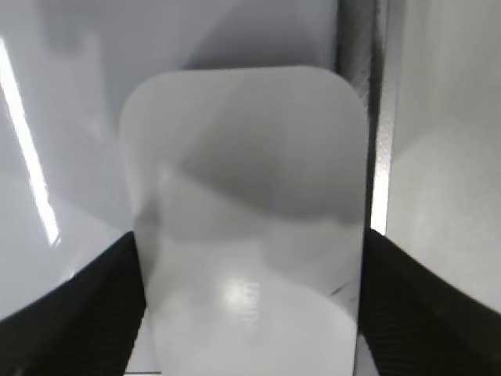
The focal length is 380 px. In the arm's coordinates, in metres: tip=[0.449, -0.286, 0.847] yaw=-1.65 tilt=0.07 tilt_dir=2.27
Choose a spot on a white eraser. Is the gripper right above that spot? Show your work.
White eraser: pixel (246, 227)
Where the gripper would land: (248, 254)
Offset right in the picture ≈ 0.001 m
Offset up in the picture ≈ 0.017 m
Picture right, in the arm's axes = (cos(yaw), sin(yaw)) = (cos(-1.65), sin(-1.65)) = (-0.079, -0.997)
Picture up, in the arm's axes = (-sin(yaw), cos(yaw)) = (0.997, -0.079)
Move = offset right × picture right + offset up × picture up = 0.001 × (-0.079, -0.997) + 0.017 × (0.997, -0.079) = (0.017, -0.002) m
New position = tip + move = (0.449, -0.286) + (0.017, -0.002) = (0.466, -0.288) m
Distance to move = √(0.017² + (-0.002)²) = 0.017 m
Lined up (within 0.02 m)? 0.017 < 0.02, so yes
